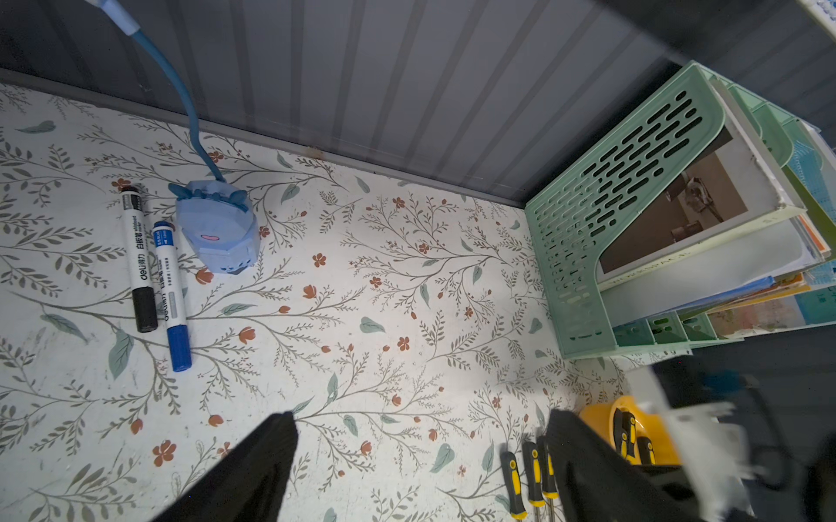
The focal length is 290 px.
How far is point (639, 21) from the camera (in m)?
0.299
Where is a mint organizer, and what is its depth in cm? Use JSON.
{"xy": [588, 205], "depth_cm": 41.4}
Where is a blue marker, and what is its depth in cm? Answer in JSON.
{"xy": [163, 231], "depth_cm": 29.1}
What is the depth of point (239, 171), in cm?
36.0
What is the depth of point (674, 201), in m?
0.320
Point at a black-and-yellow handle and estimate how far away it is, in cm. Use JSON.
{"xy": [506, 457], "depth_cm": 34.2}
